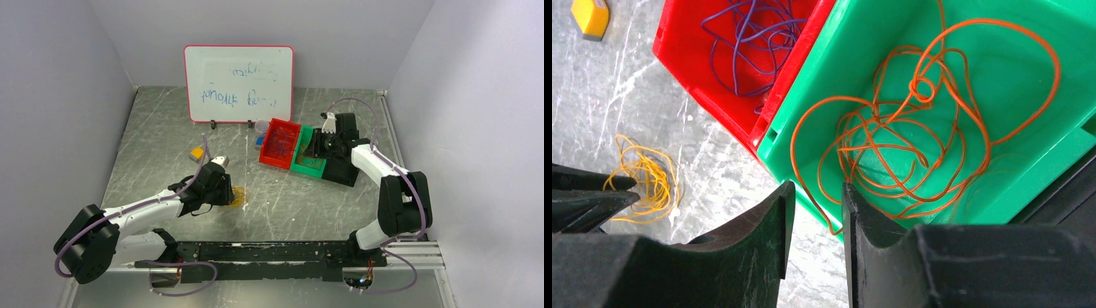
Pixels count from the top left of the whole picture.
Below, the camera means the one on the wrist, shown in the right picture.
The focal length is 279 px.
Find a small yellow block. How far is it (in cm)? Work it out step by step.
Location: (590, 15)
Edges: (576, 20), (608, 20)
Size in the image = 608 - 576 = 32 px
Actual size: about 4.0 cm
Depth = focal length * actual size / size in the image = 279 * 4.0 / 32 = 34.9 cm
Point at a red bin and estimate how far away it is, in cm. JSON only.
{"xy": [712, 96], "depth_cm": 23.8}
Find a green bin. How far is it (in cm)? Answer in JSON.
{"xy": [860, 38], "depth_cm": 15.3}
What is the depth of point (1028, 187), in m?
0.107
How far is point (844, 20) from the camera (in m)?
0.132
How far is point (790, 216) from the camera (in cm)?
12.8
